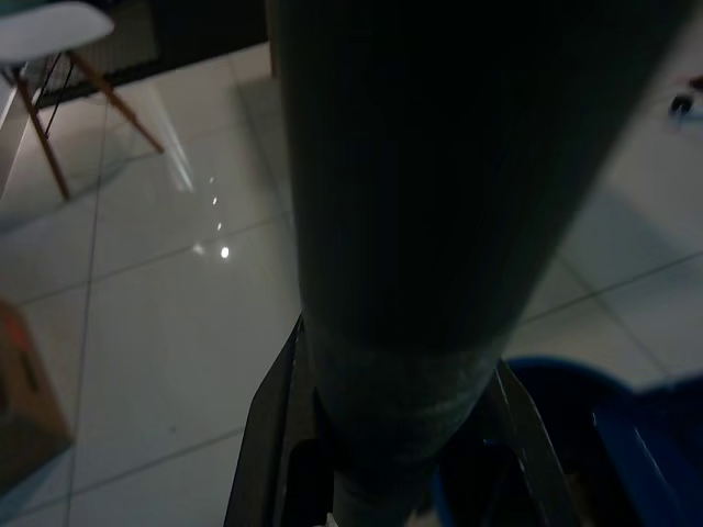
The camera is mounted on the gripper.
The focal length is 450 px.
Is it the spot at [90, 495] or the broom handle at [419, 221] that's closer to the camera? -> the broom handle at [419, 221]
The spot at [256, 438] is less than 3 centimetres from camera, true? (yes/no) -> no
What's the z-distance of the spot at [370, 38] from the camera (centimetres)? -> ~3.9 centimetres
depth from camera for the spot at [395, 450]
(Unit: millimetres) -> ~65 millimetres
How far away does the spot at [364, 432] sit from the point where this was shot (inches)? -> ~2.5 inches
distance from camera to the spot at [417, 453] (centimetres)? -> ~6.7 centimetres
